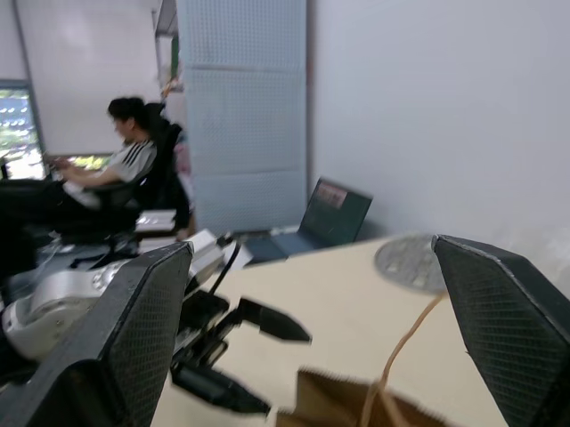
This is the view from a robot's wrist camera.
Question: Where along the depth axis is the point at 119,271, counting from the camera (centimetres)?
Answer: 7.7 cm

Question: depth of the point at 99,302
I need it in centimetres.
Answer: 6.8 cm

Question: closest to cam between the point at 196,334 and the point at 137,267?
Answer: the point at 137,267

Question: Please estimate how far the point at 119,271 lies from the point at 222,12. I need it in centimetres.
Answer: 133.0 cm

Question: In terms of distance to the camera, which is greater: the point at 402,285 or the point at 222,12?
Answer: the point at 222,12

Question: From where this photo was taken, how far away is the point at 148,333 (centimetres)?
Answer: 7.2 cm

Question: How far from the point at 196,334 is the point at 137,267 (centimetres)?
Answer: 22.0 cm

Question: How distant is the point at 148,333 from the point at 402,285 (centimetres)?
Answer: 64.2 cm

